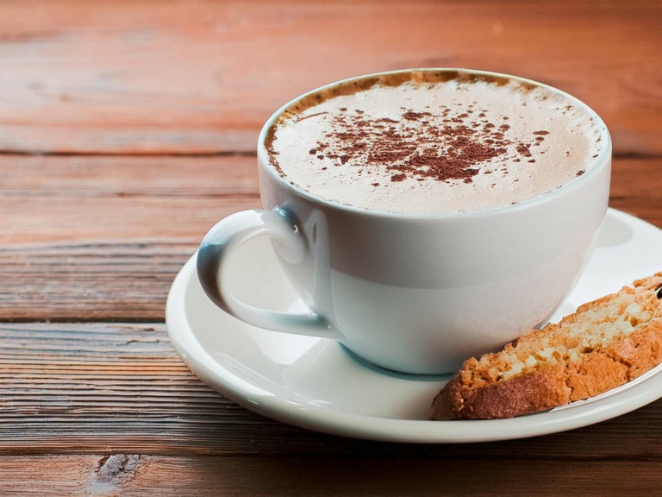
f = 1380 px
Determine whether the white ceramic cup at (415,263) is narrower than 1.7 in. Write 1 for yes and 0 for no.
0

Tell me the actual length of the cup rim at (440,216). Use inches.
Maybe 3.7 in.

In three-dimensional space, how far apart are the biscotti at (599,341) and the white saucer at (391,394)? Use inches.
Roughly 2.3 in in a straight line.

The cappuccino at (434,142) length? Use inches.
I'd guess 3.9 in.

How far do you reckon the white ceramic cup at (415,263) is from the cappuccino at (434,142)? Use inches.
That's roughly 2.0 in.

